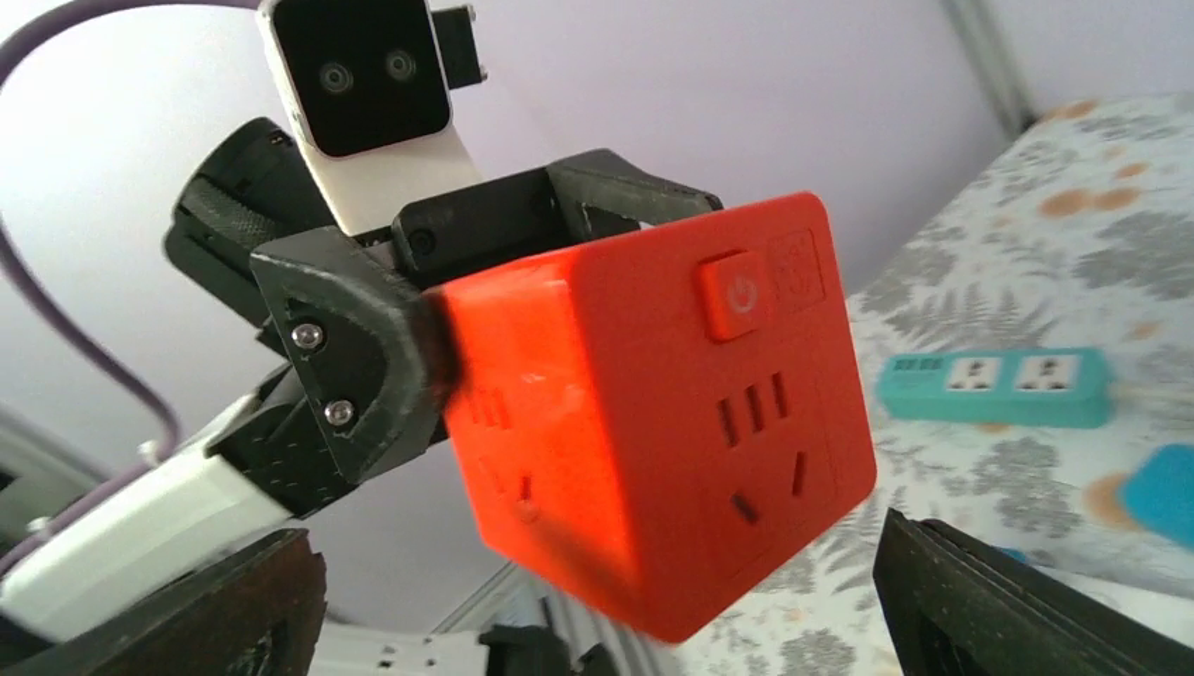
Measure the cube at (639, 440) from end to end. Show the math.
True span ≈ 7.9 cm
Edge pixels: (465, 481), (861, 389)
Span in the image = √((861 - 465)² + (481 - 389)²) = 407 px
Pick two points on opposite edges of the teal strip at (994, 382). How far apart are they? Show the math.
True span ≈ 5.6 cm
Edge pixels: (994, 351), (994, 423)
Span in the image = 423 - 351 = 72 px
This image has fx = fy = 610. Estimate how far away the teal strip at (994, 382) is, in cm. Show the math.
Distance from the camera = focal length × true span / span in the image = 610 × 5.6 / 72 = 47.4 cm
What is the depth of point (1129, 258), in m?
0.483
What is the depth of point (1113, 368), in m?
0.432
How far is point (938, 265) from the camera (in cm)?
62.8
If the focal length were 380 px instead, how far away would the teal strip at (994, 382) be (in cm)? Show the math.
Distance from the camera = focal length × true span / span in the image = 380 × 5.6 / 72 = 29.6 cm
